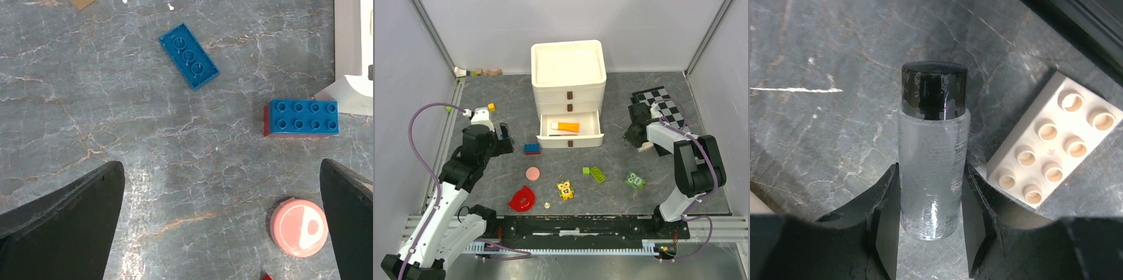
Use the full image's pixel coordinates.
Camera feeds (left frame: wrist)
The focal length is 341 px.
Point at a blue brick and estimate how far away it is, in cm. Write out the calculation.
Location: (301, 117)
Edges: (301, 100), (301, 135)
Size in pixels = 135 − 100 = 35 px
Real size ≈ 3.3 cm
Depth = focal length × real size / size in pixels = 341 × 3.3 / 35 = 32.2 cm
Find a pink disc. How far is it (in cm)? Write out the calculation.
Location: (297, 227)
Edges: (289, 254), (309, 201)
Size in pixels = √((309 − 289)² + (254 − 201)²) = 57 px
Real size ≈ 5.3 cm
Depth = focal length × real size / size in pixels = 341 × 5.3 / 57 = 31.7 cm
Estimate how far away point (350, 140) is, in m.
0.359
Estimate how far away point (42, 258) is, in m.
0.081
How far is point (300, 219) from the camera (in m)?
0.326
